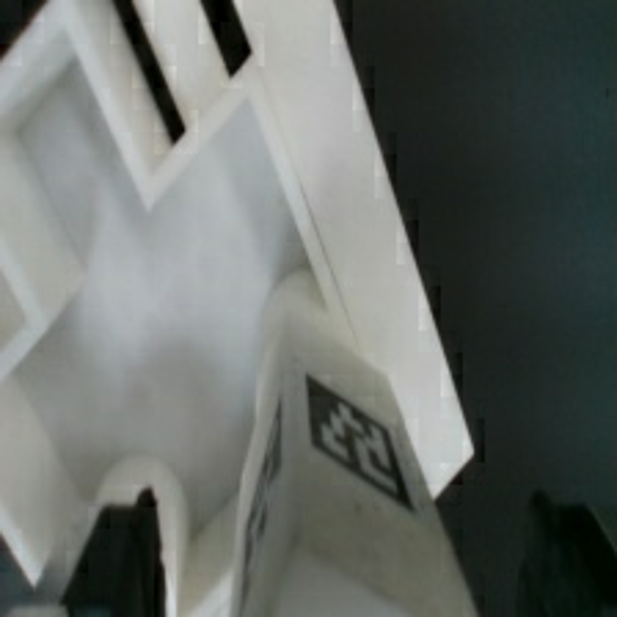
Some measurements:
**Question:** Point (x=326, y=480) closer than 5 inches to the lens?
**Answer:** yes

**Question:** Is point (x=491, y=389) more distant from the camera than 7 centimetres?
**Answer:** yes

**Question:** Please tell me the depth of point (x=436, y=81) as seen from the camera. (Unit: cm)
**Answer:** About 14.3 centimetres from the camera.

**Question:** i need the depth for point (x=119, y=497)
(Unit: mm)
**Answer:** It's roughly 144 millimetres from the lens.

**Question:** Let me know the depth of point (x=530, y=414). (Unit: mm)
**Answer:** It's roughly 169 millimetres from the lens.

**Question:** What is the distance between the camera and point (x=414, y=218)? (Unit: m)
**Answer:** The depth is 0.151 metres.

